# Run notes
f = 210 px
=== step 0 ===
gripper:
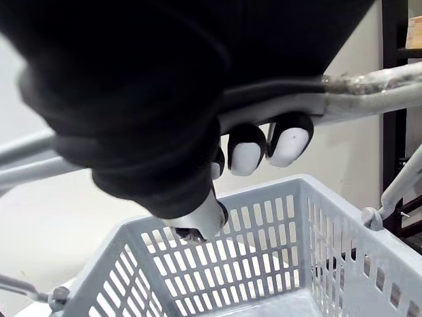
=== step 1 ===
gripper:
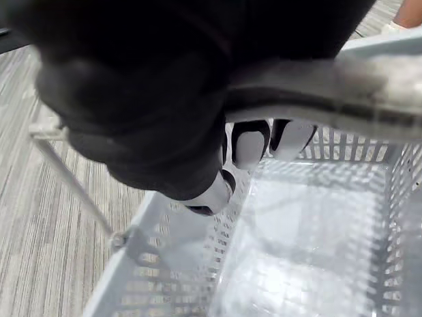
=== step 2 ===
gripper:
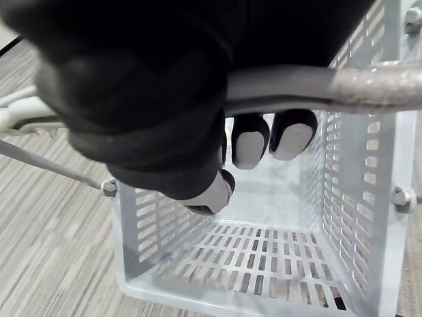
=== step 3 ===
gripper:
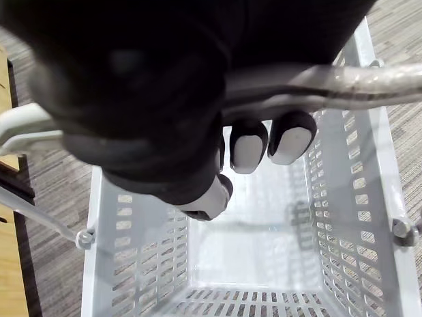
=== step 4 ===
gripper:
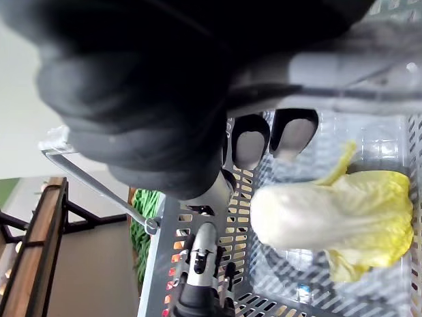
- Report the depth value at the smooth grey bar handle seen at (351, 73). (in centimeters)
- Estimated at 6.9 cm.
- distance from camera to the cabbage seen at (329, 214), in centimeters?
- It's about 24.0 cm away.
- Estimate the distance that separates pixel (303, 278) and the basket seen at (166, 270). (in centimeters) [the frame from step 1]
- My estimate is 17.8 cm.
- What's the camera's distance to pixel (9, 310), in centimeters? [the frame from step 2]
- 59.8 cm, roughly.
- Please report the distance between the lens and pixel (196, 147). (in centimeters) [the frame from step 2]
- Maybe 5.9 cm.
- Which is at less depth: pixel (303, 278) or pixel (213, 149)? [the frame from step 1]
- It's pixel (213, 149).
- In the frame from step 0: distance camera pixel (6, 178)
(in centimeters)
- Close to 6.2 cm.
